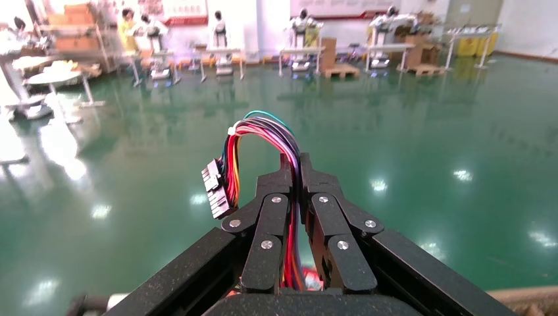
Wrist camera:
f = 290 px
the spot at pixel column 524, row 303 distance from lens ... 549 mm.
